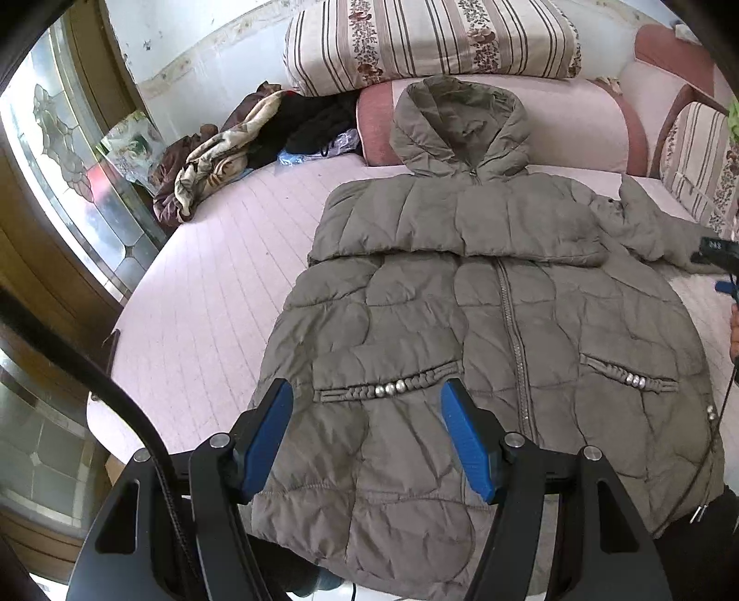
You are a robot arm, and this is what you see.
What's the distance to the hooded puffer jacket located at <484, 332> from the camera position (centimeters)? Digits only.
24.9
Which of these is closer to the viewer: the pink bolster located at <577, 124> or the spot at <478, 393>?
spot at <478, 393>
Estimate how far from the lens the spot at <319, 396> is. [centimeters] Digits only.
24.9
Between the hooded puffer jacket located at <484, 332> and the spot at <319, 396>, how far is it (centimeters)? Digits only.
16.5
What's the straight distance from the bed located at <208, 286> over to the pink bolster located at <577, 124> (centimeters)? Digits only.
87.7
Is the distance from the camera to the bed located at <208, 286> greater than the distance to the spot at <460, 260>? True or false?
true
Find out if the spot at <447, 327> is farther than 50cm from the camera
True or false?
false
